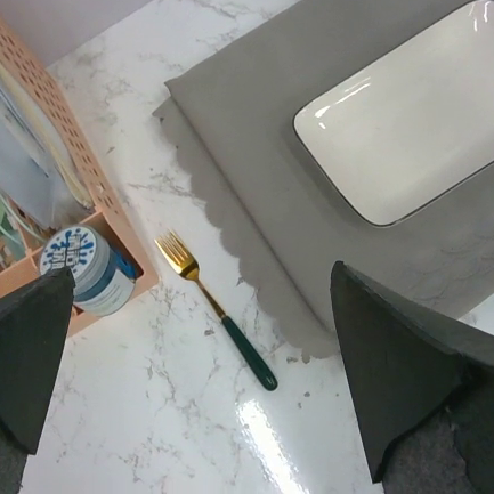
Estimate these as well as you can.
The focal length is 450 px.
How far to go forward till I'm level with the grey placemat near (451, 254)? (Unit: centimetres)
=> 16.1 centimetres.
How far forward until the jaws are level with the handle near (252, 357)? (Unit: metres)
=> 0.092 metres.
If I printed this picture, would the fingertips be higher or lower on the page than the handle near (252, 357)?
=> Higher.
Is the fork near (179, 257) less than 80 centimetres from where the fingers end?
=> Yes.
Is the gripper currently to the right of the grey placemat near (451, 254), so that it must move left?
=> No.
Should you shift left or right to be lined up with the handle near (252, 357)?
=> Right.
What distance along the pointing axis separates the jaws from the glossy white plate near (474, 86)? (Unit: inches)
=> 12.3 inches.
